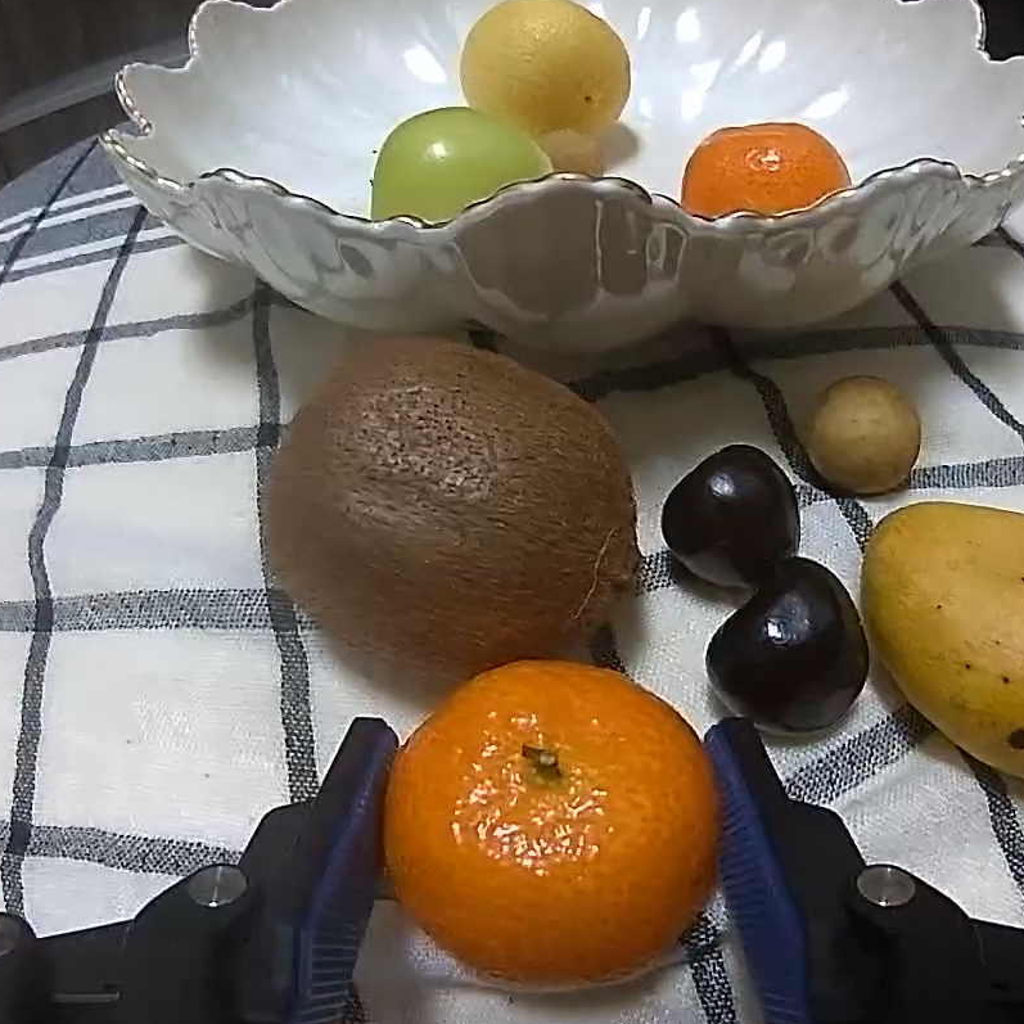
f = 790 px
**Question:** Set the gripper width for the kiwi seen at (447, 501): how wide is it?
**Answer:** Around 6.1 cm.

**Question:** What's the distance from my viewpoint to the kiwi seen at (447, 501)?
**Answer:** Around 11.2 cm.

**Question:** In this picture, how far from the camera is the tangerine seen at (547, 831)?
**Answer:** Around 8.9 cm.

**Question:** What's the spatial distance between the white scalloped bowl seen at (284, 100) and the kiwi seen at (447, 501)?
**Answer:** Around 22.1 cm.

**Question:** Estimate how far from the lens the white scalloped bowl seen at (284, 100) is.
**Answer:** Around 24.6 cm.

